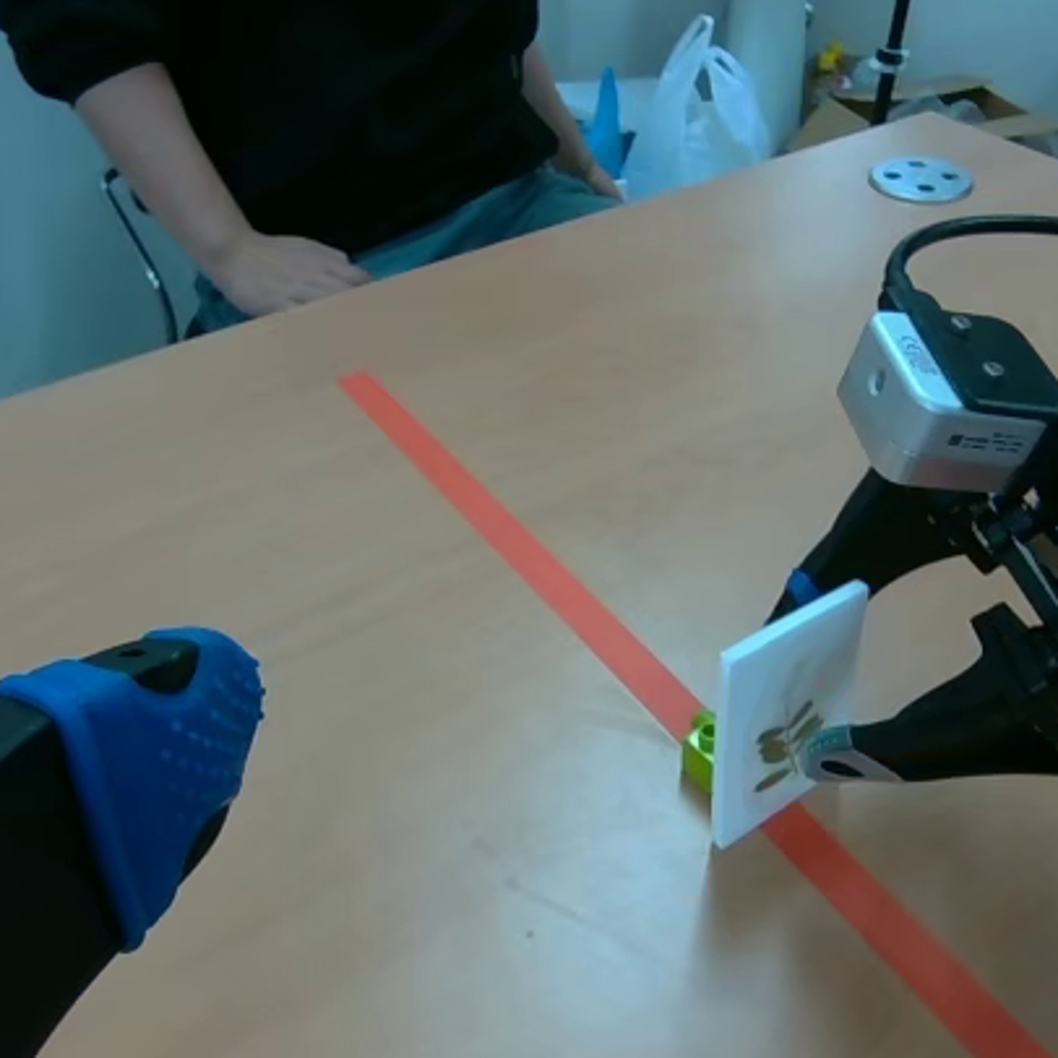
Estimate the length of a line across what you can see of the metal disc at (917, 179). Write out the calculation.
Physical size ≈ 7.8 cm
Edge pixels: (871, 179), (973, 179)
Size in pixels = 973 − 871 = 102 px
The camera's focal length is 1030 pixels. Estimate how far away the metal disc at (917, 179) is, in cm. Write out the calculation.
Depth = focal length × physical size ÷ size in pixels = 1030 × 7.8 ÷ 102 = 78.8 cm
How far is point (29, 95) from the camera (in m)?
0.935
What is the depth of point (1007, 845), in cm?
37.1
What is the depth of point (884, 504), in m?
0.331
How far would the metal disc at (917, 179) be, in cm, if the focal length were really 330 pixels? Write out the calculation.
Depth = focal length × physical size ÷ size in pixels = 330 × 7.8 ÷ 102 = 25.2 cm
